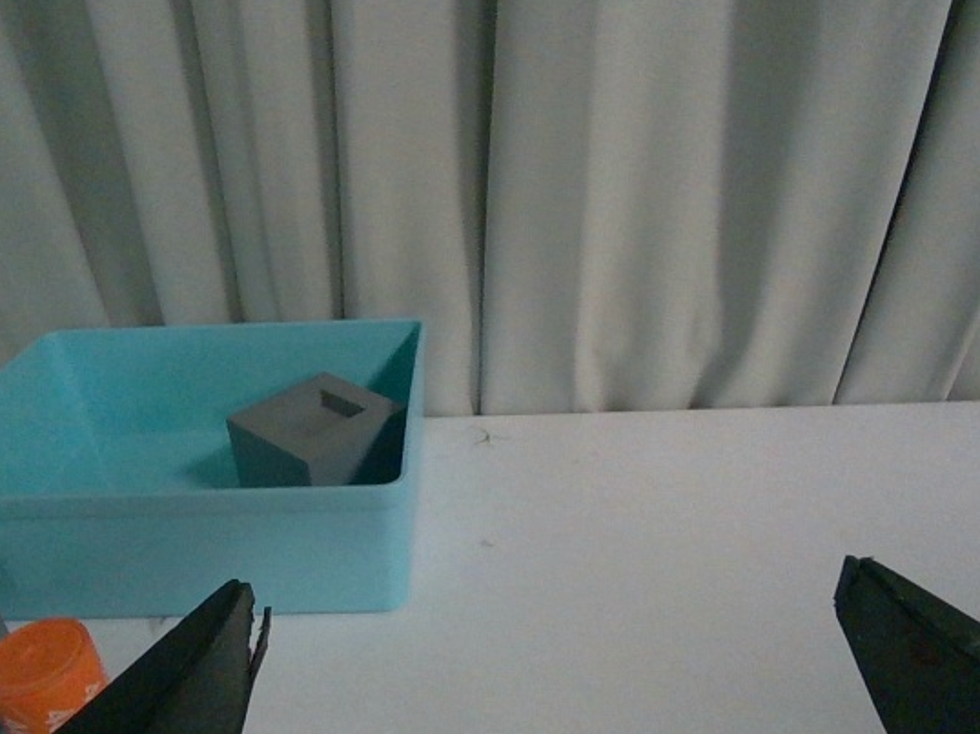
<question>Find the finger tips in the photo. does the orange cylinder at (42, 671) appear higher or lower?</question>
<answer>lower</answer>
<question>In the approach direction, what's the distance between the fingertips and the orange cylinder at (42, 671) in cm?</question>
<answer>14 cm</answer>
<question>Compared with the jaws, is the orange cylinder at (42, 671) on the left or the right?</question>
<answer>left</answer>
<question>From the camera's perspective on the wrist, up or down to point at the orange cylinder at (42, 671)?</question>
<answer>down</answer>
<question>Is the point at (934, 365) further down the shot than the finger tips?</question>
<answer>no</answer>
